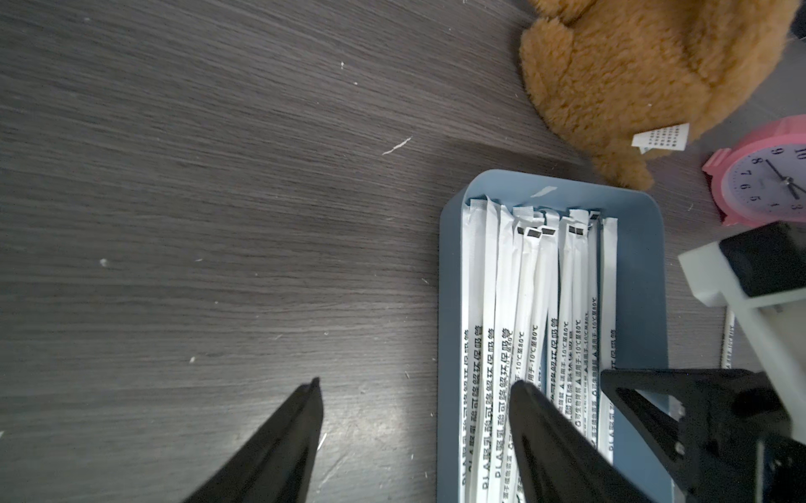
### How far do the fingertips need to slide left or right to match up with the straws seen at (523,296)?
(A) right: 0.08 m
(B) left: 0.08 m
A

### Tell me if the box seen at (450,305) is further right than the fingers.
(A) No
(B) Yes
B

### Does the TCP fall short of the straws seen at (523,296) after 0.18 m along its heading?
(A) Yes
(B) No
B

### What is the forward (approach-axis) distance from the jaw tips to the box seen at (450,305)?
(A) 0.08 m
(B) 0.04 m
A

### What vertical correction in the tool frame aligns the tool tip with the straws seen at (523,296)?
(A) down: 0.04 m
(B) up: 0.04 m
A

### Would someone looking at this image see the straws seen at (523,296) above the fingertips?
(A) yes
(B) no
A

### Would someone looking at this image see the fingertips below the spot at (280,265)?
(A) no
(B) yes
B

